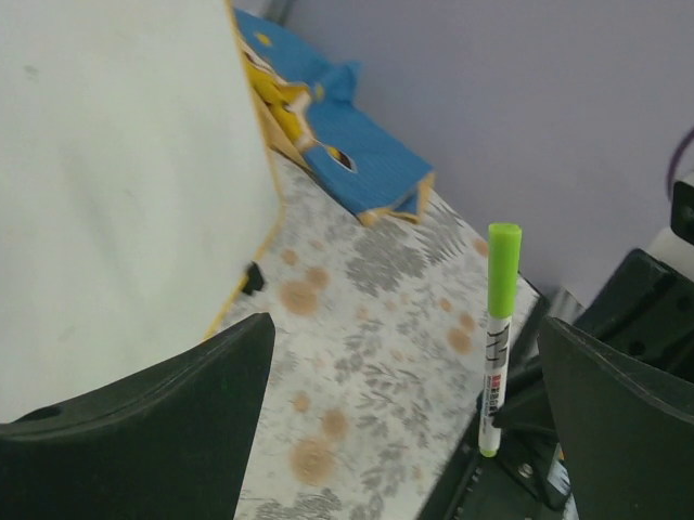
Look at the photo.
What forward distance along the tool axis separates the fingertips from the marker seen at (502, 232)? approximately 1.4 inches
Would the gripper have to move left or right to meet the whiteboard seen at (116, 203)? left
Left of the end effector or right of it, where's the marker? right
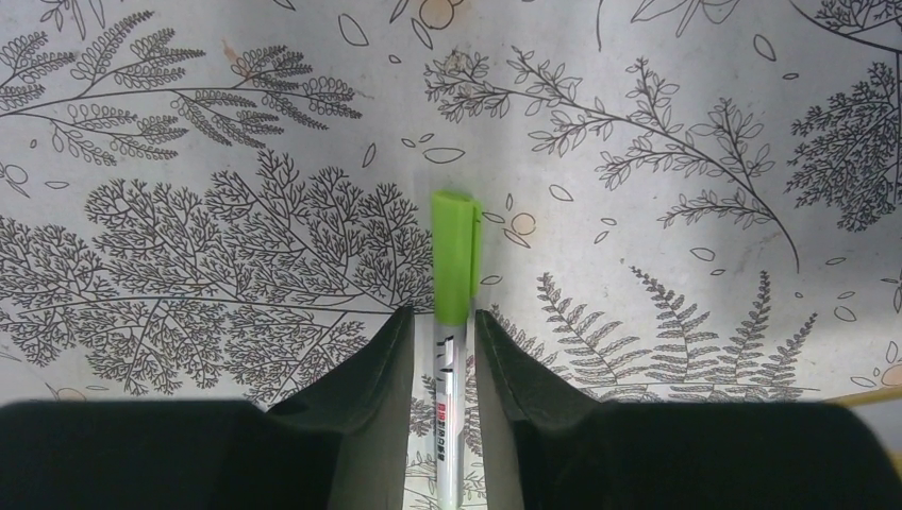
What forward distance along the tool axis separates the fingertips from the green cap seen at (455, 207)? approximately 0.5 inches
